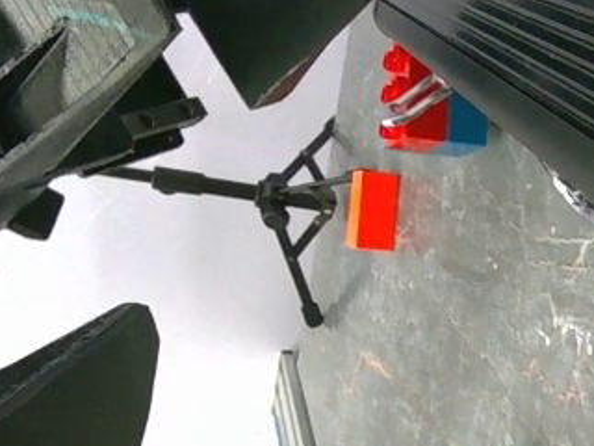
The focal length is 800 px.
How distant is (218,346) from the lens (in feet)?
2.936

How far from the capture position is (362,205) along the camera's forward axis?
514mm

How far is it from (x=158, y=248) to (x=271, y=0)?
0.563m

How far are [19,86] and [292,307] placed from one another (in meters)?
0.662

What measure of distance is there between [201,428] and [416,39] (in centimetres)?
72.8

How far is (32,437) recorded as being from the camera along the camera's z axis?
0.102m

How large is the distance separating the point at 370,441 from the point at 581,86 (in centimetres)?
40.8

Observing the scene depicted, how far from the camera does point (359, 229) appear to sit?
515 millimetres

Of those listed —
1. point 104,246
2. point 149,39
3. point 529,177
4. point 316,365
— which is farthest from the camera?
point 104,246

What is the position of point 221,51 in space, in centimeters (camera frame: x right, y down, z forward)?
(-2.9, -6.9, 32.8)

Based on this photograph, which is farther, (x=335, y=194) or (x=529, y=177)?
(x=335, y=194)

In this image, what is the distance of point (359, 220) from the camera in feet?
1.688

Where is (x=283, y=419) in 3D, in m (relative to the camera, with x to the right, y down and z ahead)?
(-0.012, 0.208, 0.859)

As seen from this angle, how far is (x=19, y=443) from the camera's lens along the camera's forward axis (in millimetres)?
99

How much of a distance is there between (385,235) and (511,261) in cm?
18.1

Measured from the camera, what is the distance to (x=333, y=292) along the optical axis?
0.681 metres

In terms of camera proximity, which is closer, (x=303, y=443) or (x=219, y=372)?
(x=303, y=443)

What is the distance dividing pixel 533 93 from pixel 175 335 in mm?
736

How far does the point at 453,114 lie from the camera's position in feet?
1.145

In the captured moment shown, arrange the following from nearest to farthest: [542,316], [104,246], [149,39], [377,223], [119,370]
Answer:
[119,370] → [149,39] → [542,316] → [377,223] → [104,246]

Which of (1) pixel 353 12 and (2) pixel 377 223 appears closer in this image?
(1) pixel 353 12

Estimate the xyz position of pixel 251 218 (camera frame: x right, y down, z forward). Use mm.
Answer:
(-43, -5, 841)

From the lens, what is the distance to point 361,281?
59.7 centimetres
